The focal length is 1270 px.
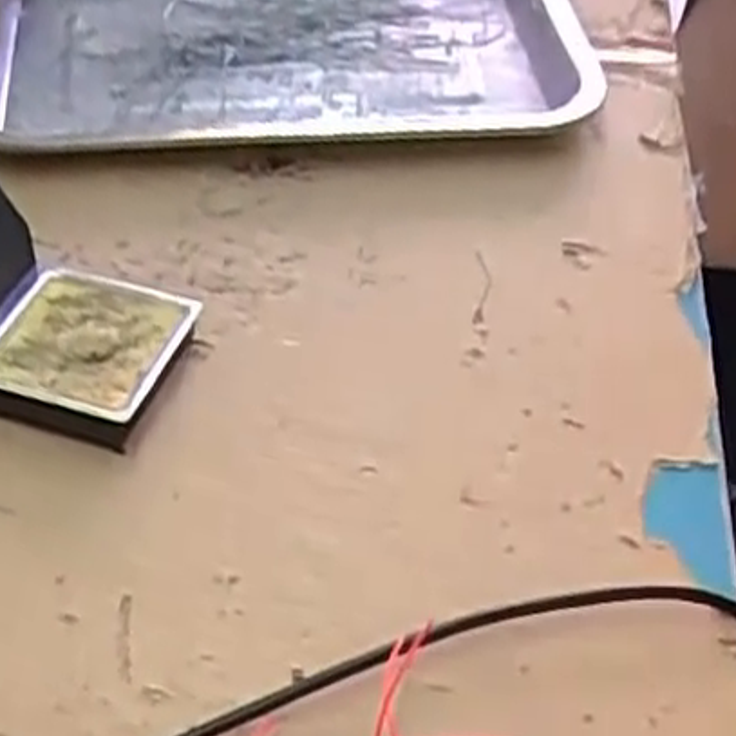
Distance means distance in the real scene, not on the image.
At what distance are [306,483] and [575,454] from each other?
0.10 meters

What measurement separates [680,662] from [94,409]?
21.5 centimetres

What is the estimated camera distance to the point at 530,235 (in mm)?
554

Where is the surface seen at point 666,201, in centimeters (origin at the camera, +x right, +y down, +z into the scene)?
(13.4, -7.5, 58.4)

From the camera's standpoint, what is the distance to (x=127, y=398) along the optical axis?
1.496ft

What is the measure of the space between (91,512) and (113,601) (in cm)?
3.6

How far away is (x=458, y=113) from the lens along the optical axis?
625mm

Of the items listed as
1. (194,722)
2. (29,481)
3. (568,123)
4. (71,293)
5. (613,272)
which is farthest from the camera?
(568,123)

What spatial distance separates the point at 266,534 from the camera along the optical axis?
430 millimetres

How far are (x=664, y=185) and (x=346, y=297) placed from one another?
168 mm

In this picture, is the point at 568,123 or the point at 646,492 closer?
the point at 646,492

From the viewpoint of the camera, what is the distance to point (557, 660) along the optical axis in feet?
1.31

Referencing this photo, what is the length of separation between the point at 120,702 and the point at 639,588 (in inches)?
6.63

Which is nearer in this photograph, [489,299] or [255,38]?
[489,299]

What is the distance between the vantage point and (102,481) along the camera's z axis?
442 mm

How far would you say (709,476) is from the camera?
465 millimetres

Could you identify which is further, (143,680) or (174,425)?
(174,425)

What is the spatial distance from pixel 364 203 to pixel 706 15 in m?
1.20

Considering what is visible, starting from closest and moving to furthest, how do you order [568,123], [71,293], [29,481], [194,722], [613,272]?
[194,722] → [29,481] → [71,293] → [613,272] → [568,123]

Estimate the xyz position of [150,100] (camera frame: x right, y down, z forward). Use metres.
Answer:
(-0.104, -0.128, 0.610)

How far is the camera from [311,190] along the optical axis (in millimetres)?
568

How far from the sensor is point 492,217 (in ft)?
1.82

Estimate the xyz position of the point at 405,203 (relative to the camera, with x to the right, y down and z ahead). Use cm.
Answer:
(1.6, -7.2, 56.4)
